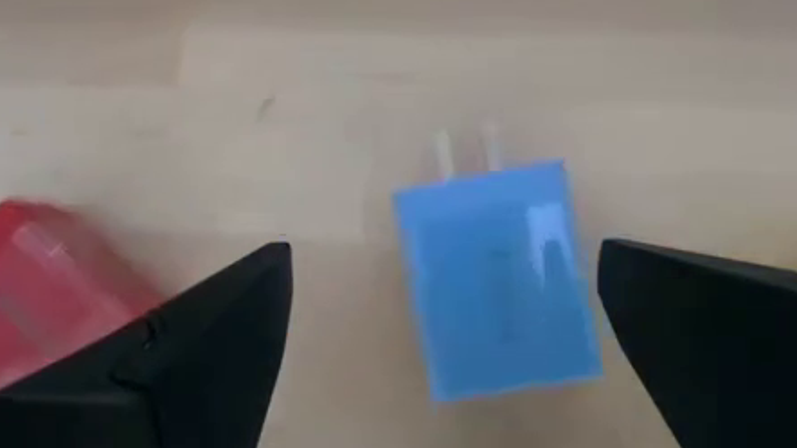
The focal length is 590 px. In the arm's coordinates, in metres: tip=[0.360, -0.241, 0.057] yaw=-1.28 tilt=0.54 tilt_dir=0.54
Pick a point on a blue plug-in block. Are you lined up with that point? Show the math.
Blue plug-in block: pixel (486, 227)
Spot straight below the gripper: (462, 266)
Offset right in the picture: about 0.006 m
Offset up in the picture: about 0.011 m
Picture right, in the arm's axes = (cos(yaw), sin(yaw)) = (cos(-1.28), sin(-1.28)) = (0.287, -0.958)
Picture up, in the arm's axes = (-sin(yaw), cos(yaw)) = (0.958, 0.287)
Move = offset right * picture right + offset up * picture up = 0.006 * (0.287, -0.958) + 0.011 * (0.958, 0.287) = (0.012, -0.003) m
Goal = tip + move = (0.360, -0.241) + (0.012, -0.003) = (0.372, -0.244) m
Distance to move = sqrt(0.012^2 + (-0.003)^2) = 0.012 m
Lined up (within 0.02 m)? 0.012 < 0.02, so yes
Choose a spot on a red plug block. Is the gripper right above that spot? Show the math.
Red plug block: pixel (35, 290)
Spot straight below the gripper: (462, 266)
Offset right in the picture: about -0.119 m
Offset up in the picture: about -0.007 m
Picture right, in the arm's axes = (cos(yaw), sin(yaw)) = (cos(-1.28), sin(-1.28)) = (0.287, -0.958)
Picture up, in the arm's axes = (-sin(yaw), cos(yaw)) = (0.958, 0.287)
Move = offset right * picture right + offset up * picture up = -0.119 * (0.287, -0.958) + (-0.007) * (0.958, 0.287) = (-0.041, 0.112) m
Goal = tip + move = (0.360, -0.241) + (-0.041, 0.112) = (0.319, -0.129) m
Distance to move = sqrt((-0.041)^2 + 0.112^2) = 0.119 m
Lined up (within 0.02 m)? 0.119 >= 0.02, so no
